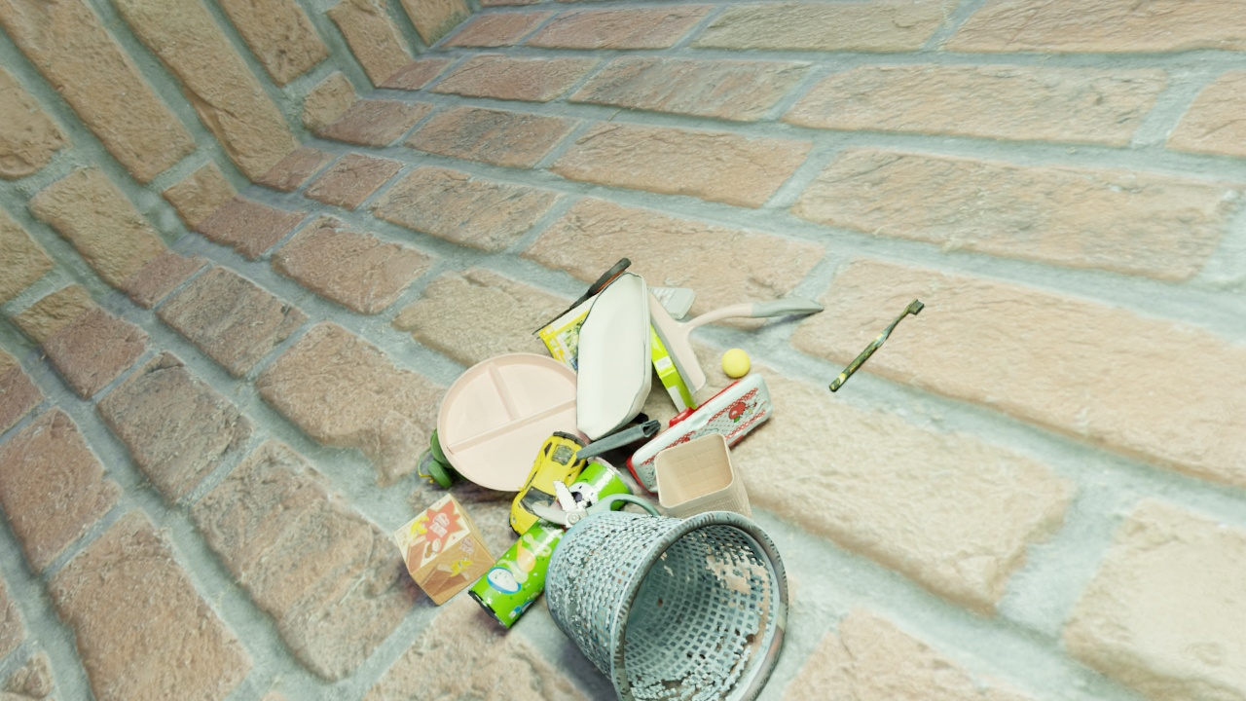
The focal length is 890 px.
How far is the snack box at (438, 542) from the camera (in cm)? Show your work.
Edge pixels: (418, 514), (470, 585)
Real size across the view ≈ 11.8 cm
Size in pixels = √((470 - 418)² + (585 - 514)²) = 88 px
Distance from the camera = focal length × real size / size in pixels = 890 × 11.8 / 88 = 119.3 cm
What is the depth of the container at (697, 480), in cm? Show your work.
Edge pixels: (656, 479), (742, 480)
Real size across the view ≈ 10.2 cm
Size in pixels = √((742 - 656)² + (480 - 479)²) = 86 px
Distance from the camera = focal length × real size / size in pixels = 890 × 10.2 / 86 = 105.6 cm
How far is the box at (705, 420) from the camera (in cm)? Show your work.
Edge pixels: (632, 475), (768, 391)
Real size across the view ≈ 20.8 cm
Size in pixels = √((768 - 632)² + (475 - 391)²) = 160 px
Distance from the camera = focal length × real size / size in pixels = 890 × 20.8 / 160 = 115.7 cm
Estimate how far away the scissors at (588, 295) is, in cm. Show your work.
Edge pixels: (537, 332), (626, 257)
Real size across the view ≈ 19.0 cm
Size in pixels = √((626 - 537)² + (332 - 257)²) = 116 px
Distance from the camera = focal length × real size / size in pixels = 890 × 19.0 / 116 = 145.8 cm
